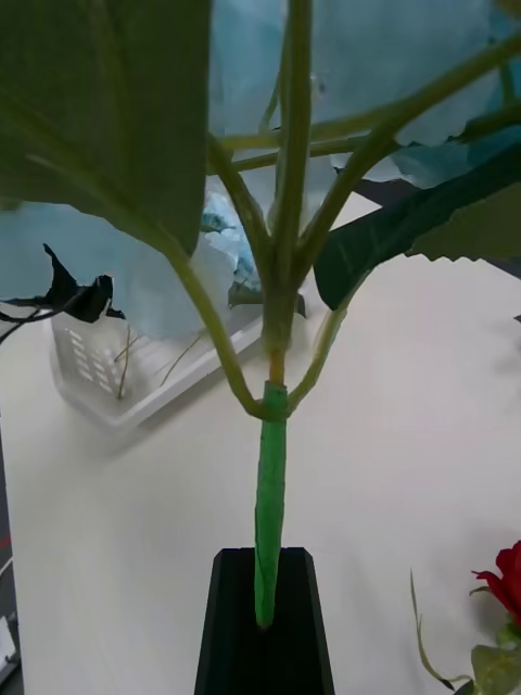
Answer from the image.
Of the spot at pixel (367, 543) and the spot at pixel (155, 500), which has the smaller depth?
spot at pixel (367, 543)
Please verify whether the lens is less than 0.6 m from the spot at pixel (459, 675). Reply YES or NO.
YES.
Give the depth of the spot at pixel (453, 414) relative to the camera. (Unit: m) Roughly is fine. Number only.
0.45
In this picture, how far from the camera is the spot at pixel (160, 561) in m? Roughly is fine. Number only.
0.48
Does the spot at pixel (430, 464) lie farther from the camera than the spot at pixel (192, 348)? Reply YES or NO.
NO.
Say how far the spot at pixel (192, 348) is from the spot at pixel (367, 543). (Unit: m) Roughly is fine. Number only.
0.36
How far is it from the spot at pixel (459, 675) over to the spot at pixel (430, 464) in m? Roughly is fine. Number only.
0.17
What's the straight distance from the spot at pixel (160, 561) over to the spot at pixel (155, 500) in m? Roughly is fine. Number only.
0.07
